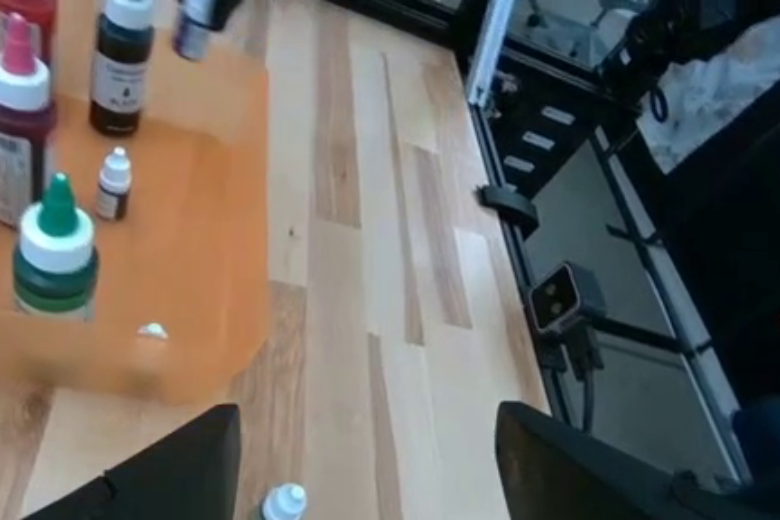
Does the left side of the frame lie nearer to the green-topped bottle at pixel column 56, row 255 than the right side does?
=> yes
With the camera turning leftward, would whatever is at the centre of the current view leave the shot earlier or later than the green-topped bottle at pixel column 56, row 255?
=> earlier
